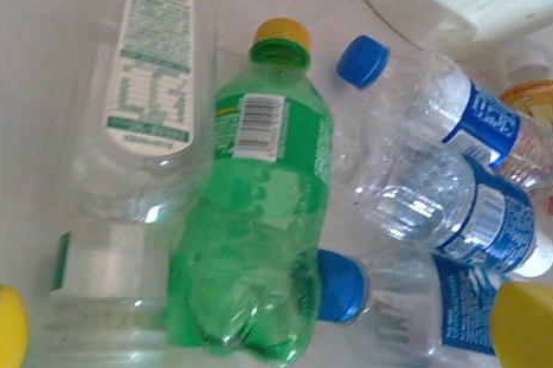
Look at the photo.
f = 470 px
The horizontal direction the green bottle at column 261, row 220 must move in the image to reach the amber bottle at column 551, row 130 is right.
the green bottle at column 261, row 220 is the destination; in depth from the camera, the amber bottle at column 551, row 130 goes closer
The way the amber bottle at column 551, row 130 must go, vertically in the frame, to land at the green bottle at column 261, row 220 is down.
